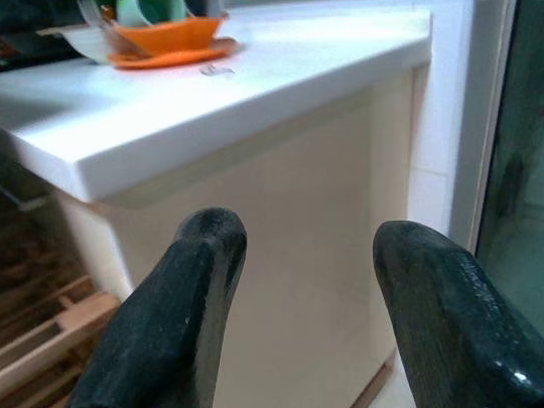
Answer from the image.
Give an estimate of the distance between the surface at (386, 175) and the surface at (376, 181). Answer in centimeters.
2.8cm
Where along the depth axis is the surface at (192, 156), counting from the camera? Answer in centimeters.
33.8cm
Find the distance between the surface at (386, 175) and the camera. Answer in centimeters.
63.4cm
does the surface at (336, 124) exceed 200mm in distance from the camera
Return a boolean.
true
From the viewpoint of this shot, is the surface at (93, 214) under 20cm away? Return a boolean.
false
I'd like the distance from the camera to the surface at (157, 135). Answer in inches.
12.2in
